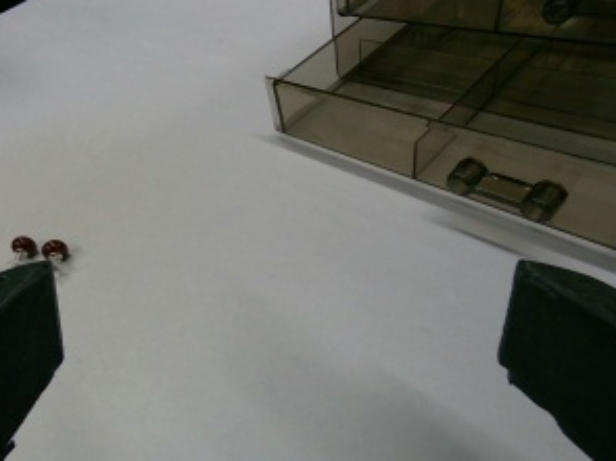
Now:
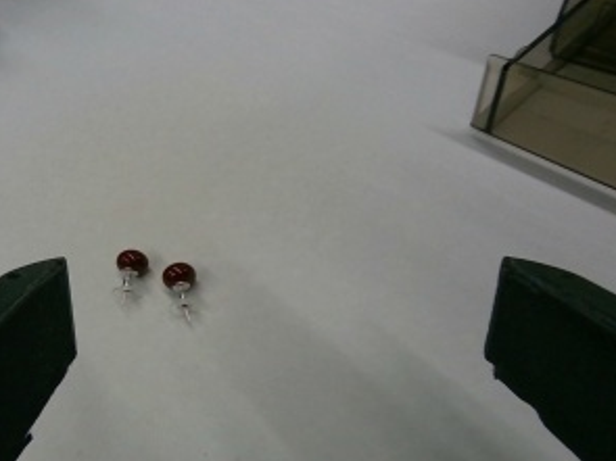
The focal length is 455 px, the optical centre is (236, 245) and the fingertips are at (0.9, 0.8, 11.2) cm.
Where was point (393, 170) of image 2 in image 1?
[221, 166]
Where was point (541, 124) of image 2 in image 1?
[320, 123]
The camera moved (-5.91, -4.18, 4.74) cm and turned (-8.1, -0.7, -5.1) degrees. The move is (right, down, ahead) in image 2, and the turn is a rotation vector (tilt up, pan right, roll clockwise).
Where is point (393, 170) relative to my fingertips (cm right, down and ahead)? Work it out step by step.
Same point in image 1: (221, 166)
Lens distortion: small
With the camera's turn undone = (221, 166) rotated by (8.1, 0.7, 5.1) degrees = (236, 97)
Parallax in x = 236 - 393 = -157 px
Pixels from centre = 236 - 236 = 0 px
Depth = (focal length * move right - pixels from centre * move ahead) / parallax = (455 * (-5.91) - 0 * 4.74) / (-157) = (-2689.05 - 0) / (-157) = -2689.05 / (-157) = 17.1 cm
Right of the camera = (x - centre x) * depth / focal length = (393 - 236) * 17.1 / 455 = 5.9 cm
Down from the camera = (y - centre y) * depth / focal length = (170 - 245) * 17.1 / 455 = -2.8 cm
Offset = (right, down, depth) - fingertips = (5.9, -2.8, 17.1) - (0.9, 0.8, 11.2) = (5.0, -3.6, 5.9) cm
If I closed now, would that point be between the fingertips? no
